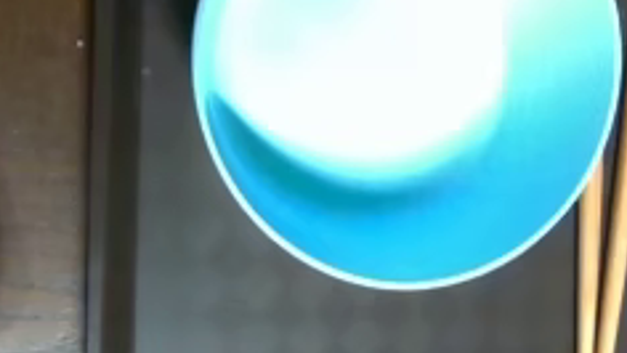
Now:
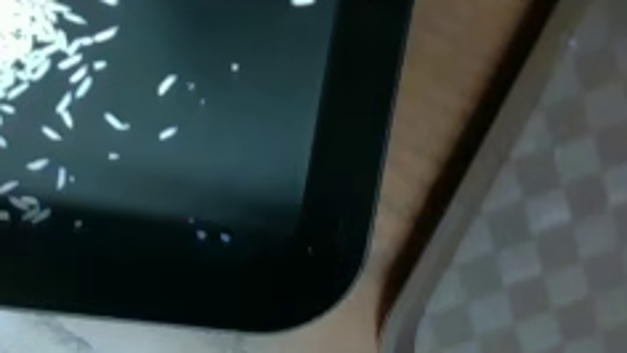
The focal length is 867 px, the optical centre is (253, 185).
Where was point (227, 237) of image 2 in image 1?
out of view
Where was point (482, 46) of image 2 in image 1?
[66, 110]
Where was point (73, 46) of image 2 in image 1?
out of view
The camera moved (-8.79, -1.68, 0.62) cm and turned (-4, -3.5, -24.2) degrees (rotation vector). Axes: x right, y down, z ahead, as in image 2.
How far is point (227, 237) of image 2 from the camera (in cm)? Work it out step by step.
Match in image 1: out of view, so can't triangulate
Depth ≈ 25.0 cm
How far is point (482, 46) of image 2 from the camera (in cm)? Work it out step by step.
Match in image 1: (66, 110)
Lens distortion: small
With the camera's turn undone = (66, 110) rotated by (4, 3.5, 24.2) degrees = (177, -8)
Shift in x = 177 − 482 = -305 px
Pixels from centre = 177 − 253 = -76 px
Depth = (focal length × move right − pixels from centre × move ahead) ÷ shift = (867 × (-8.79) − (-76) × 0.62) ÷ (-305) = (-7620.93 − (-47.12)) ÷ (-305) = -7573.81 ÷ (-305) = 24.8 cm
